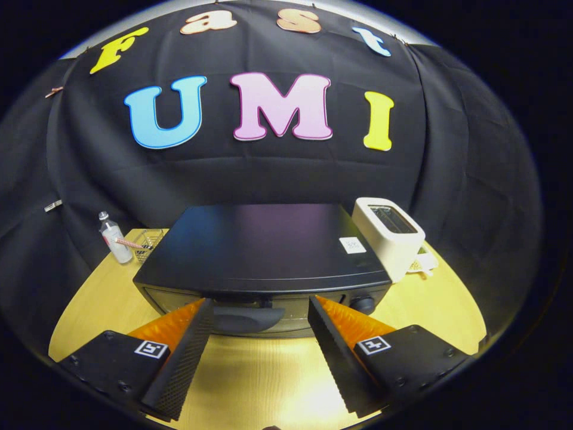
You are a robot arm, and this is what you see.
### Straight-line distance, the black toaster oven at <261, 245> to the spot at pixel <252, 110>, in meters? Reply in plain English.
The Euclidean distance from the black toaster oven at <261, 245> to the spot at pixel <252, 110> measures 0.534 m.

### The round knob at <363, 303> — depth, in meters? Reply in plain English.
The depth of the round knob at <363, 303> is 0.199 m.

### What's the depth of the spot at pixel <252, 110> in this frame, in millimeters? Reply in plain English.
The range from the camera to the spot at pixel <252, 110> is 546 mm.

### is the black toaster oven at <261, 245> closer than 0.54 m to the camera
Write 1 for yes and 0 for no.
1

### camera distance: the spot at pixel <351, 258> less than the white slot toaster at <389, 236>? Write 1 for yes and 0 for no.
1

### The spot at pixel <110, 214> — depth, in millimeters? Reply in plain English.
The camera sees the spot at pixel <110, 214> at a depth of 565 mm.

